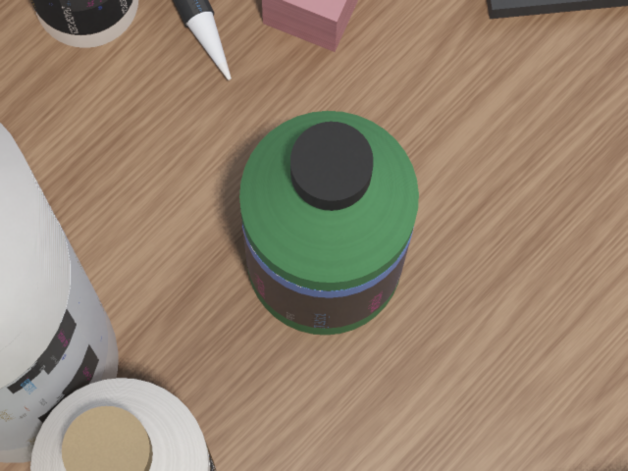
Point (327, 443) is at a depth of 69.3 cm.
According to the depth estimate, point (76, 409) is 58.1 cm from the camera.
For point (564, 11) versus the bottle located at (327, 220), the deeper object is point (564, 11).
